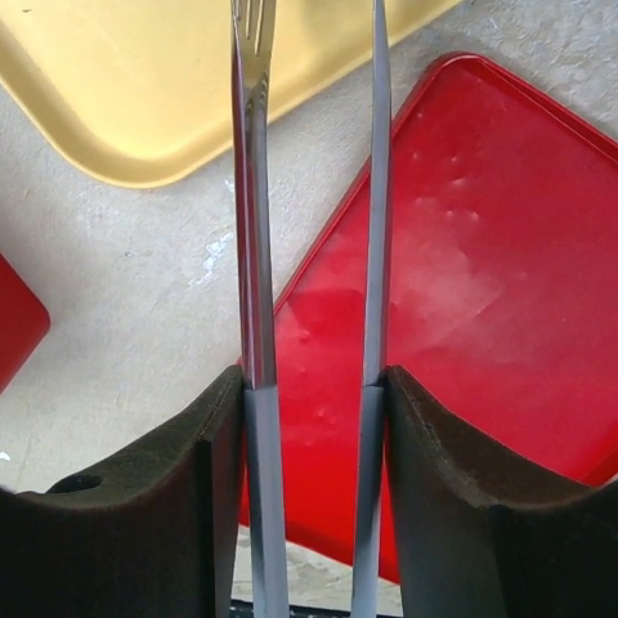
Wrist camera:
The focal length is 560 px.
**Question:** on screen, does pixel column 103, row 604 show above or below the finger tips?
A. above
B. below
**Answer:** B.

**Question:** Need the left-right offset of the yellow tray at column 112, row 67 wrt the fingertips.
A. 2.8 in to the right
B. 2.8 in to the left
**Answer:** B.

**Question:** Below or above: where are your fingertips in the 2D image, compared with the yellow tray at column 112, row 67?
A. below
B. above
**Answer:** A.

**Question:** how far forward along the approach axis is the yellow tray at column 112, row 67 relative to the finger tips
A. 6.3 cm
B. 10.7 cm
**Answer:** B.

